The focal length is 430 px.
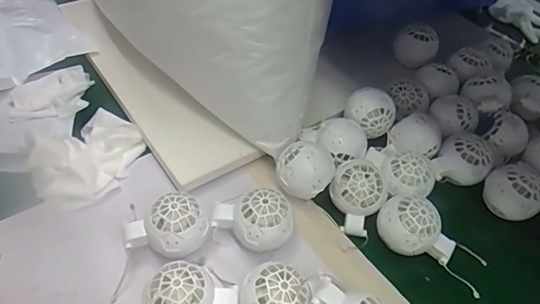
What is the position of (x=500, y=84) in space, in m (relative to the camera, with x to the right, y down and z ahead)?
(0.304, -0.089, 0.567)

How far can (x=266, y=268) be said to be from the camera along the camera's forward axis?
1.244ft

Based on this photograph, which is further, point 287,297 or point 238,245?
point 238,245

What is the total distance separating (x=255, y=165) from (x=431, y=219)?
0.667ft

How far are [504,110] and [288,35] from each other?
0.301 m

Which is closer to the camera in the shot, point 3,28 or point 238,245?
point 238,245

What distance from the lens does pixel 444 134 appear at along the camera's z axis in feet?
1.773

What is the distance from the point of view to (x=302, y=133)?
0.516m

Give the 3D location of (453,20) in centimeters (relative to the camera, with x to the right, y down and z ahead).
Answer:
(31.3, -22.3, 73.3)

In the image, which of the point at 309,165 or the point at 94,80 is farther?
the point at 94,80

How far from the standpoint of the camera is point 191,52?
448 mm

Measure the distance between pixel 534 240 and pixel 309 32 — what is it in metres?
0.381

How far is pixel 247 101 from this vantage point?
1.538 ft

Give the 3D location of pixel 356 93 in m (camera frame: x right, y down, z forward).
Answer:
(0.108, -0.073, 0.537)

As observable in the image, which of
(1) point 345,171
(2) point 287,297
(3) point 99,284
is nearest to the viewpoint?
(2) point 287,297

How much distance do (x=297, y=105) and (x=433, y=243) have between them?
0.673 ft

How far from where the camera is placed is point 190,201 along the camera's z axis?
0.420m

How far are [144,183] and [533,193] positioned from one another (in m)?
0.433

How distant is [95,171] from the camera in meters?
0.475

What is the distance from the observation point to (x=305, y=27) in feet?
1.458

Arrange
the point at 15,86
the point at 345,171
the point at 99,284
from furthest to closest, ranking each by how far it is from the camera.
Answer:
the point at 15,86 > the point at 345,171 > the point at 99,284

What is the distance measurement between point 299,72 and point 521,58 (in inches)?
18.31

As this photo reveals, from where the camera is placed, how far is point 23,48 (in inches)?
22.31
